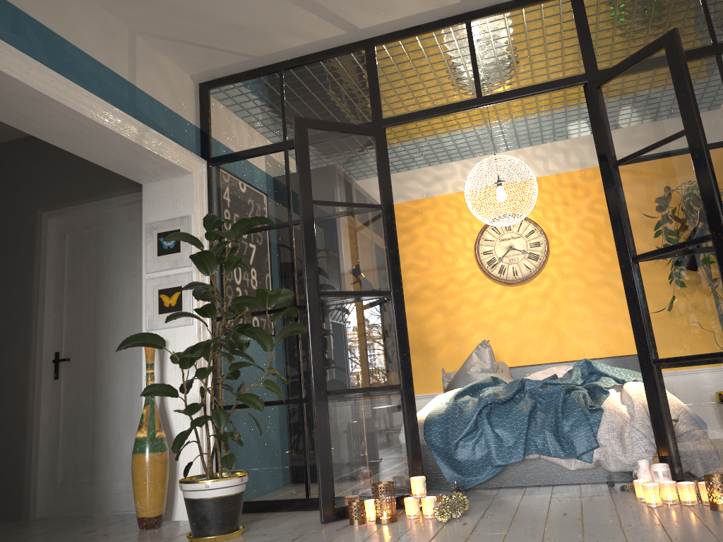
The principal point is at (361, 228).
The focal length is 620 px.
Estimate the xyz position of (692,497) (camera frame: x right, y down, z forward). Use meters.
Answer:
(1.52, 1.24, 2.87)

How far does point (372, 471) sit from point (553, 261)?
345cm

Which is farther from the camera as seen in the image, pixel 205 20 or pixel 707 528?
pixel 205 20

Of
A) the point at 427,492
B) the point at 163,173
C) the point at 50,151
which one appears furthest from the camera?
the point at 50,151

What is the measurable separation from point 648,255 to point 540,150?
3287 millimetres

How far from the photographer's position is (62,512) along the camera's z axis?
449cm

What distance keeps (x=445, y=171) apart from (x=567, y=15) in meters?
2.95

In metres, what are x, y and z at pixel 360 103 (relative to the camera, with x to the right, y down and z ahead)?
(-0.01, -0.85, 4.23)

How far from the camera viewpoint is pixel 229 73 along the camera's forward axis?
4.58 meters

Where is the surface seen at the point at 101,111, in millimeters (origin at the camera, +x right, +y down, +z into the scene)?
(-1460, -654, 3504)

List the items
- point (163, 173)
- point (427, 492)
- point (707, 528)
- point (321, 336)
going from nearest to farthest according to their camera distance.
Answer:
1. point (707, 528)
2. point (321, 336)
3. point (427, 492)
4. point (163, 173)

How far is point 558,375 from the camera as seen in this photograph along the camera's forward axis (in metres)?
5.00

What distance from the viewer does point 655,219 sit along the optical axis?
130 inches

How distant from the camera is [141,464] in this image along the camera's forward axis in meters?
3.63

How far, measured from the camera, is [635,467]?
135 inches

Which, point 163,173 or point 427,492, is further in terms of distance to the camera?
point 163,173

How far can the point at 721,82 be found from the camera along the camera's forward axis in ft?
11.6

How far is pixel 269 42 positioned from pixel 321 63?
15.3 inches

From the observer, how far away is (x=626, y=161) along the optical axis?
3.49 meters

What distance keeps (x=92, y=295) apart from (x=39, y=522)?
5.26 ft

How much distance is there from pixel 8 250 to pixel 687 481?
196 inches

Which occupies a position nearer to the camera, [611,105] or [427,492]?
[611,105]

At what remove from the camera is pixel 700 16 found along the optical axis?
12.0 ft
